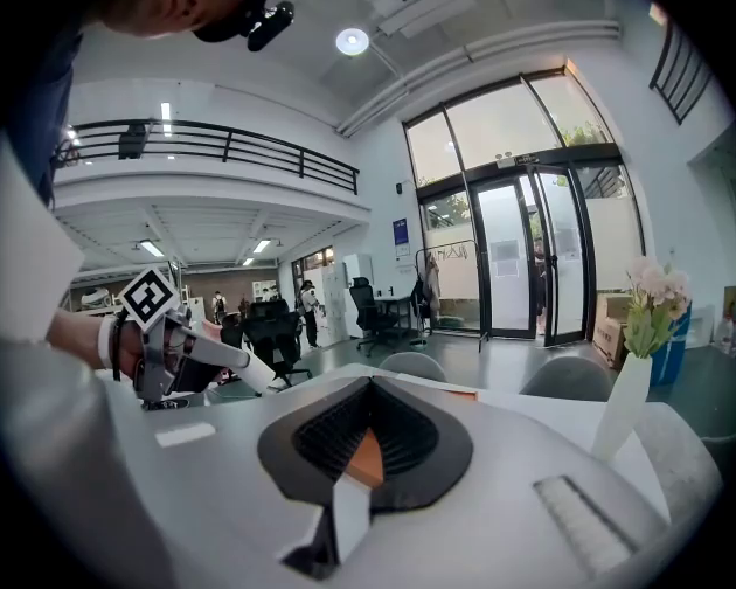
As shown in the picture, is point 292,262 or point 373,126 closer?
point 373,126

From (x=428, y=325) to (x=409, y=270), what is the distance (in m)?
1.005

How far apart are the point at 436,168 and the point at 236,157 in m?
3.117

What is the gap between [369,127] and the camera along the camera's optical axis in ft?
9.584

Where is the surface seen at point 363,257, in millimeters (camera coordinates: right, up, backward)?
(-80, 713, -3353)

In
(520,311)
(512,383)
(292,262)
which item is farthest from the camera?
(292,262)

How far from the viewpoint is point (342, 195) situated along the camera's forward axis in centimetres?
278.1

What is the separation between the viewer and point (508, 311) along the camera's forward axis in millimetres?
2093

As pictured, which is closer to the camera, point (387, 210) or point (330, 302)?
point (387, 210)

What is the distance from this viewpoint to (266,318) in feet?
4.422

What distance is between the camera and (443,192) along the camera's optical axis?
245.5cm

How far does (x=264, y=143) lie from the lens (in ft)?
6.574

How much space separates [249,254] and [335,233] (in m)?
2.533

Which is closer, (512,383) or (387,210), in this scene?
(512,383)

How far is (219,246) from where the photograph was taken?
3.528 m

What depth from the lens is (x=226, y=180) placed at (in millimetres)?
1608

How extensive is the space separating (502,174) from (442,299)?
6.923 feet

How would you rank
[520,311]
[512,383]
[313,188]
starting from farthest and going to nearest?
[313,188] → [520,311] → [512,383]

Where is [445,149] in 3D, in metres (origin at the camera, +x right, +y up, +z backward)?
(1.287, 2.417, -2.264)

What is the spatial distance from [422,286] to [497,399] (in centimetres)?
235.3

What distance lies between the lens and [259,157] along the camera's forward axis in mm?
1998

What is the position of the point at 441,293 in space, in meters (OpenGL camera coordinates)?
(1.203, 0.006, -2.771)

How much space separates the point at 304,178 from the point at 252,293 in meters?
3.872
